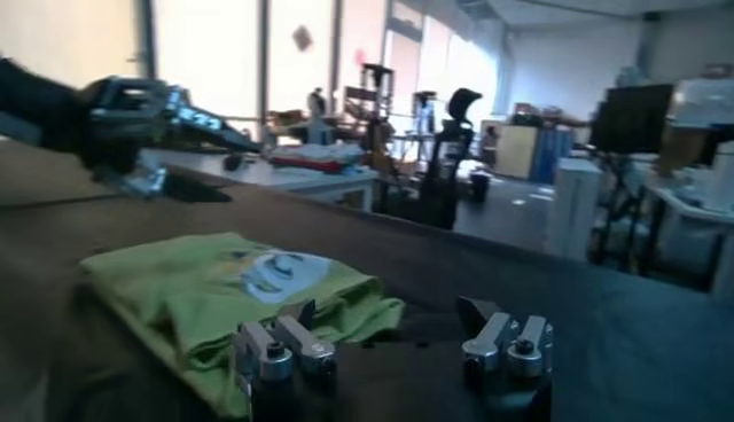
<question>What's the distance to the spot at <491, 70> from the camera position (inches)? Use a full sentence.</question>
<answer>In this image, the depth of the spot at <491, 70> is roughly 270.3 in.</answer>
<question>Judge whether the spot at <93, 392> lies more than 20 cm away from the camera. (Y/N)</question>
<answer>Y</answer>
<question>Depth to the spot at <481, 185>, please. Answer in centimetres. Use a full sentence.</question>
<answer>The range from the camera to the spot at <481, 185> is 498.1 cm.</answer>
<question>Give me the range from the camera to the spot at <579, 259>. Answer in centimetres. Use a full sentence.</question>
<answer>The distance between the lens and the spot at <579, 259> is 116.2 cm.</answer>
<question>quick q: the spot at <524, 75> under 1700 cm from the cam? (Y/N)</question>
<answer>Y</answer>
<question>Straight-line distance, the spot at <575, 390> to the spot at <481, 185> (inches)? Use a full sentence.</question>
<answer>Taking depth into account, the spot at <575, 390> and the spot at <481, 185> are 192.7 in apart.</answer>
